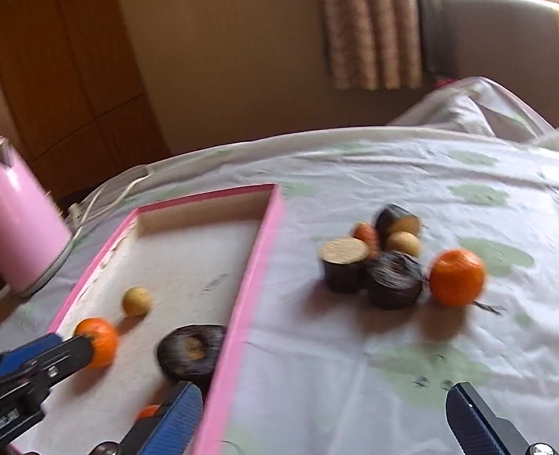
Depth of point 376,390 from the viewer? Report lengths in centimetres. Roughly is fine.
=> 15cm
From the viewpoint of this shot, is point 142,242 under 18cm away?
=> No
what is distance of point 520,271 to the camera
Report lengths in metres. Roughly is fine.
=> 0.19m
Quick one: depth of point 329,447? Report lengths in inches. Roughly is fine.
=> 5in
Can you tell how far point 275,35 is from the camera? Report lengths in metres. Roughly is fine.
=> 1.17m
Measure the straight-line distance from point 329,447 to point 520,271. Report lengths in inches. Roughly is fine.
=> 8in
